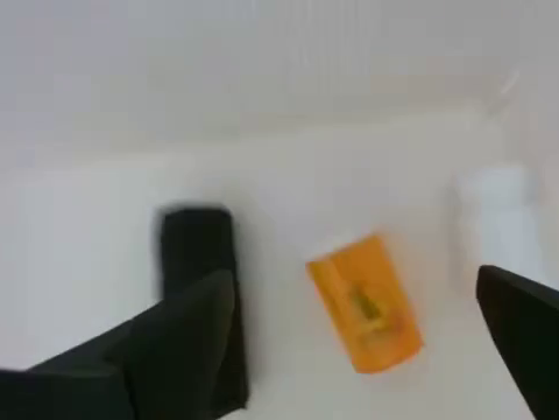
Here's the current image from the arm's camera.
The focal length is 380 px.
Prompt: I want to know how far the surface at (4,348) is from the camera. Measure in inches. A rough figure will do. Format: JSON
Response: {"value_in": 9}

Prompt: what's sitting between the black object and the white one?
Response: The orange item is between them.

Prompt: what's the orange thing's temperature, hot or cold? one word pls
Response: Can't tell; a photo doesn't show temperature.

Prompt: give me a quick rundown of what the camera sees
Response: Blurry view of a pale, whitish surface with a few items on it. There's a long black object, a translucent-looking orange item and a white item off to the right. Dark gripper fingers poke in from the lower corners.

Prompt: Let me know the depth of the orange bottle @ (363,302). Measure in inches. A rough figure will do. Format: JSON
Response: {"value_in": 8}

